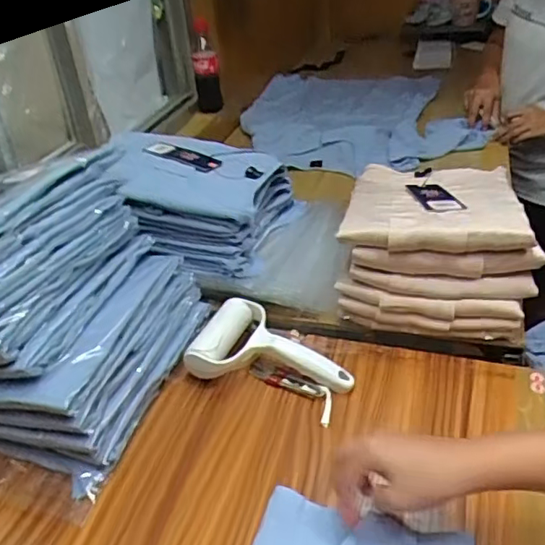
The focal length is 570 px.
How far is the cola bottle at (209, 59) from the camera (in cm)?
121.1
